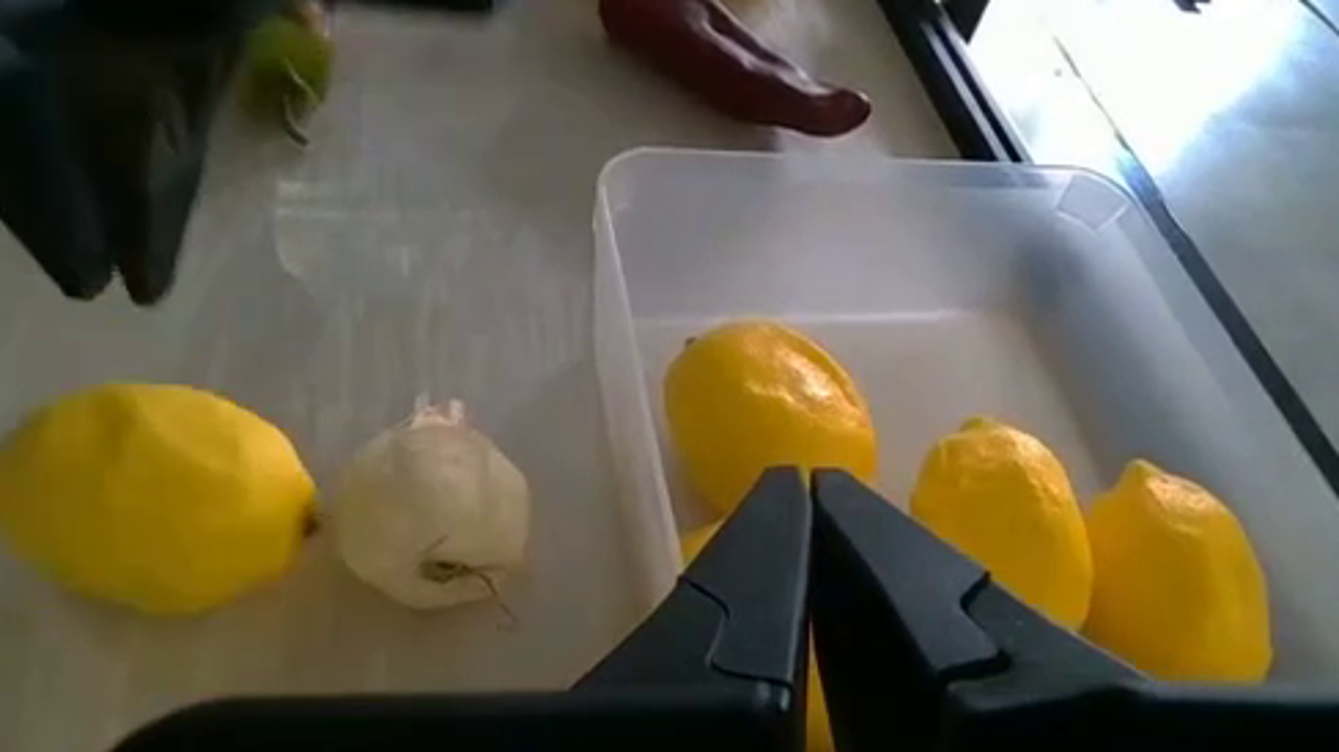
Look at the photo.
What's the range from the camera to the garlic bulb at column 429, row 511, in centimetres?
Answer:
Approximately 20.9 cm
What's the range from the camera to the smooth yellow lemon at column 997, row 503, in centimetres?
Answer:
Approximately 24.0 cm
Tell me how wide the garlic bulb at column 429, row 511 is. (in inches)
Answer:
Approximately 1.6 in
